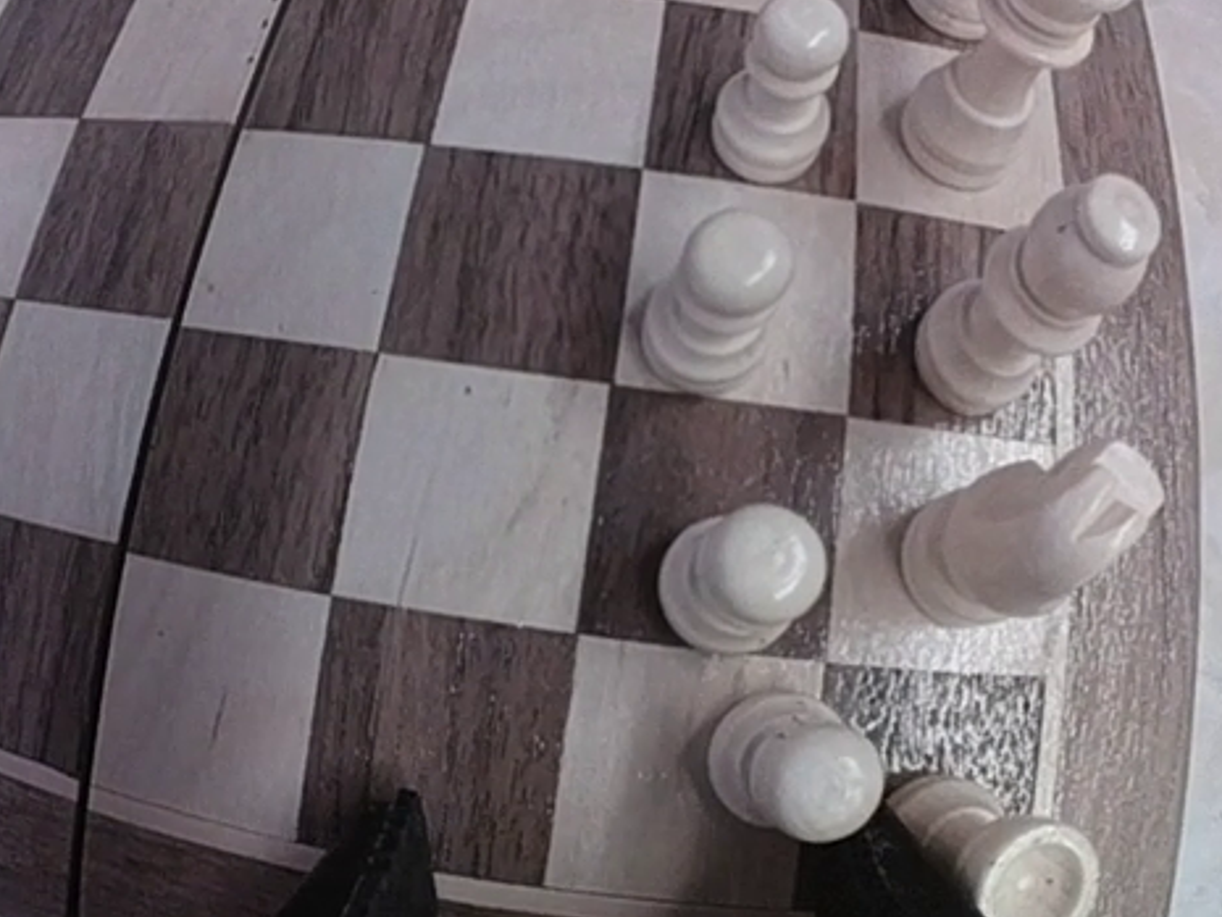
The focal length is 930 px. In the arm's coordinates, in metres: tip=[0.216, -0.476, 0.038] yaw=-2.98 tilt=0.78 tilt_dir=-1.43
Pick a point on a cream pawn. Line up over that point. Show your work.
Cream pawn: at (792, 768)
Going straight down, the gripper lands at: (620, 832)
Offset right in the image ~ 0.016 m
Offset up in the image ~ 0.010 m
Image right, in the arm's axes = (cos(yaw), sin(yaw)) = (cos(-2.98), sin(-2.98)) = (-0.987, -0.161)
Image up, in the arm's axes = (-sin(yaw), cos(yaw)) = (0.161, -0.987)
Move = offset right * image right + offset up * image up = 0.016 * (-0.987, -0.161) + 0.010 * (0.161, -0.987) = (-0.014, -0.012) m
Goal = tip + move = (0.216, -0.476) + (-0.014, -0.012) = (0.202, -0.488) m
Distance to move = sqrt((-0.014)**2 + (-0.012)**2) = 0.018 m
Lined up already (within 0.02 m)? 0.018 < 0.02, so yes
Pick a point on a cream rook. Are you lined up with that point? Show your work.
Cream rook: at (1002, 873)
Going straight down, the gripper lands at: (620, 832)
Offset right in the image ~ 0.034 m
Offset up in the image ~ -0.003 m
Image right, in the arm's axes = (cos(yaw), sin(yaw)) = (cos(-2.98), sin(-2.98)) = (-0.987, -0.161)
Image up, in the arm's axes = (-sin(yaw), cos(yaw)) = (0.161, -0.987)
Move = offset right * image right + offset up * image up = 0.034 * (-0.987, -0.161) + (-0.003) * (0.161, -0.987) = (-0.034, -0.003) m
Goal = tip + move = (0.216, -0.476) + (-0.034, -0.003) = (0.182, -0.479) m
Distance to move = sqrt((-0.034)**2 + (-0.003)**2) = 0.034 m
Lined up (within 0.02 m)? 0.034 >= 0.02, so no
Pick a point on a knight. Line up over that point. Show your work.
Knight: at (1023, 532)
Going straight down, the gripper lands at: (620, 832)
Offset right in the image ~ 0.037 m
Offset up in the image ~ 0.029 m
Image right, in the arm's axes = (cos(yaw), sin(yaw)) = (cos(-2.98), sin(-2.98)) = (-0.987, -0.161)
Image up, in the arm's axes = (-sin(yaw), cos(yaw)) = (0.161, -0.987)
Move = offset right * image right + offset up * image up = 0.037 * (-0.987, -0.161) + 0.029 * (0.161, -0.987) = (-0.032, -0.035) m
Goal = tip + move = (0.216, -0.476) + (-0.032, -0.035) = (0.184, -0.511) m
Distance to move = sqrt((-0.032)**2 + (-0.035)**2) = 0.047 m
Lined up already (within 0.02 m)? 0.047 >= 0.02, so no
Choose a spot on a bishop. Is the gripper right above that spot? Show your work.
Bishop: at (1036, 295)
Going straight down, the gripper lands at: (620, 832)
Offset right in the image ~ 0.043 m
Offset up in the image ~ 0.054 m
Image right, in the arm's axes = (cos(yaw), sin(yaw)) = (cos(-2.98), sin(-2.98)) = (-0.987, -0.161)
Image up, in the arm's axes = (-sin(yaw), cos(yaw)) = (0.161, -0.987)
Move = offset right * image right + offset up * image up = 0.043 * (-0.987, -0.161) + 0.054 * (0.161, -0.987) = (-0.034, -0.060) m
Goal = tip + move = (0.216, -0.476) + (-0.034, -0.060) = (0.182, -0.536) m
Distance to move = sqrt((-0.034)**2 + (-0.060)**2) = 0.069 m
Lined up (within 0.02 m)? 0.069 >= 0.02, so no
